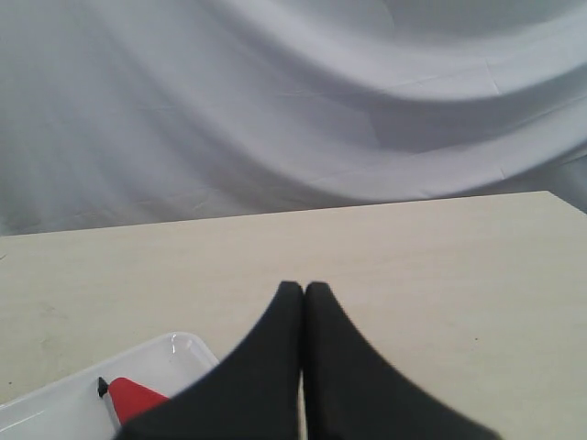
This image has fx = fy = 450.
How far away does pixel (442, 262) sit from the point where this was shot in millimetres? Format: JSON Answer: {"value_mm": 549}
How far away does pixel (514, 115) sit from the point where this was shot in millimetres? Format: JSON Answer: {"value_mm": 1044}
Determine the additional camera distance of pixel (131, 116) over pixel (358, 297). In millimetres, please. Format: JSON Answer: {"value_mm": 420}
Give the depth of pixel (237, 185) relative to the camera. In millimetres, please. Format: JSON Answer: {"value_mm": 1012}
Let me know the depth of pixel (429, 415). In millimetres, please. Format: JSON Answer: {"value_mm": 61}
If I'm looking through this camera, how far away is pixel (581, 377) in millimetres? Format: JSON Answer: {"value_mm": 377}
